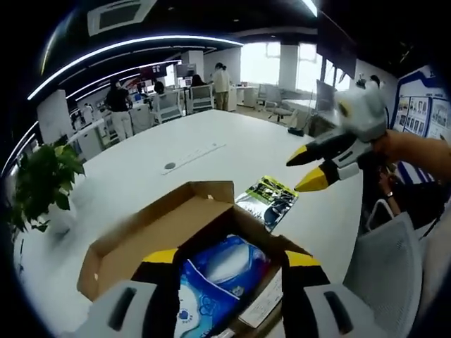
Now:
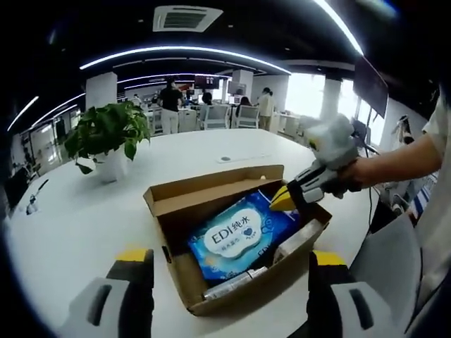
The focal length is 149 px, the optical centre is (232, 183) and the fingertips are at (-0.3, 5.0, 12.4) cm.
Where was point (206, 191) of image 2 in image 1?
[148, 230]
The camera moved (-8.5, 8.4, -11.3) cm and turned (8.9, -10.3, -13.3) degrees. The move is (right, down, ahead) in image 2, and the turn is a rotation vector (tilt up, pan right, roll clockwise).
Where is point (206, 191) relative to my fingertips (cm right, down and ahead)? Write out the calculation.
In image 1: (148, 230)
Lens distortion: too large to triangulate
Depth ≈ 38.0 cm
Right of the camera ≈ -6.8 cm
Down from the camera ≈ 2.0 cm
Offset = (right, down, depth) - fingertips = (-6.8, 2.0, 38.0) - (-0.3, 5.0, 12.4) = (-6.5, -3.0, 25.6) cm
If I closed now, would that point be between the fingertips? no
